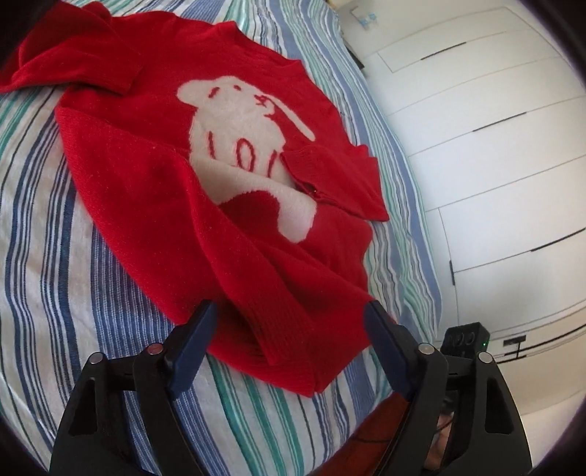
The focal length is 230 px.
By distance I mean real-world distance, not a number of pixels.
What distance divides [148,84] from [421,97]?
6.033 feet

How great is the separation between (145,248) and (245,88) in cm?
21.3

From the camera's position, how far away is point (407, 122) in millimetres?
1327

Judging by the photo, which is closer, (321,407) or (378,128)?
(321,407)

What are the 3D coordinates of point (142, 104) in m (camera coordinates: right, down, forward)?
(-0.115, -0.108, 0.123)

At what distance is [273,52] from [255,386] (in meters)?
0.43

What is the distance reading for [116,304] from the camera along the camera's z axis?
0.09 metres

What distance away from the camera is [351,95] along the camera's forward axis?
515mm

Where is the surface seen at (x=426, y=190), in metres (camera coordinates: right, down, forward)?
(0.862, -0.337, 1.231)

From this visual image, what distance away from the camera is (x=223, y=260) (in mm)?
115

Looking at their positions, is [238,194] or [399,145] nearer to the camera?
[238,194]

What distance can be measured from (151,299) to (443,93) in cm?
192.3

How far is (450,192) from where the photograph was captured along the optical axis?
1.11 m

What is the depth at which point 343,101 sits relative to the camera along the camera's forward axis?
44.7 cm

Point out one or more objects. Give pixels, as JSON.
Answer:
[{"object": "small red sweater", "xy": [154, 176]}, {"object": "striped bedspread", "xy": [48, 278]}]

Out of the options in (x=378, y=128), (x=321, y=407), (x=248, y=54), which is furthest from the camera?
(x=378, y=128)

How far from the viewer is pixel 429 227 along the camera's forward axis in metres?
1.20

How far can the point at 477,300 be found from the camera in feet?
3.07
